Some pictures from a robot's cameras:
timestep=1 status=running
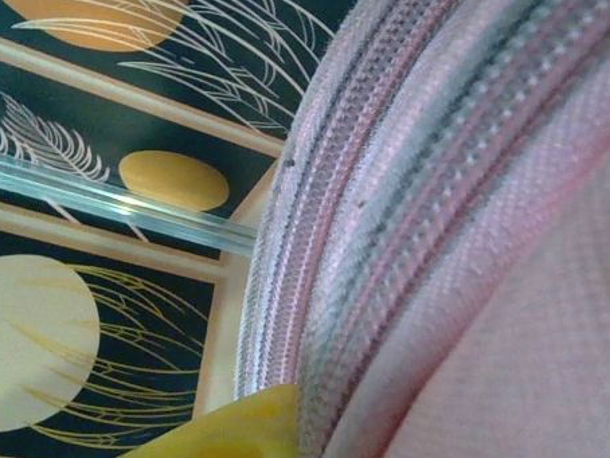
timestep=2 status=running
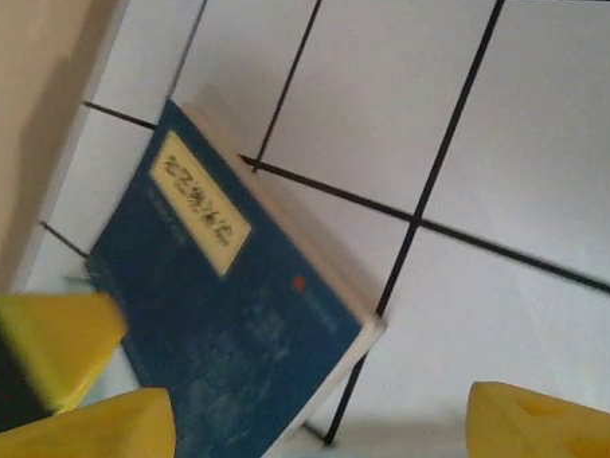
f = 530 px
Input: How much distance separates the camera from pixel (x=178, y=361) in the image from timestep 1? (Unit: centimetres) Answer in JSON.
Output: {"result_cm": 85}
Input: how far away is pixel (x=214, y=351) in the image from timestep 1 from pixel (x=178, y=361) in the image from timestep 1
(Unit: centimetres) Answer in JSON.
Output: {"result_cm": 6}
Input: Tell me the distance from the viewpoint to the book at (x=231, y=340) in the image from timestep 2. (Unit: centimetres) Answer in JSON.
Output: {"result_cm": 25}
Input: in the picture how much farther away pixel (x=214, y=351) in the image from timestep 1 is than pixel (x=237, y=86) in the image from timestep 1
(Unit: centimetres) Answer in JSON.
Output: {"result_cm": 23}
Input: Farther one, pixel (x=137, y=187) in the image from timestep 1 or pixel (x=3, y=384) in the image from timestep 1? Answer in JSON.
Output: {"result": "pixel (x=137, y=187) in the image from timestep 1"}
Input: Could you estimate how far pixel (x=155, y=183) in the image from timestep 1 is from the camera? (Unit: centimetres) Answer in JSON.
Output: {"result_cm": 86}
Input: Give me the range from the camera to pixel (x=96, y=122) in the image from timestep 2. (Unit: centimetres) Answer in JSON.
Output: {"result_cm": 39}
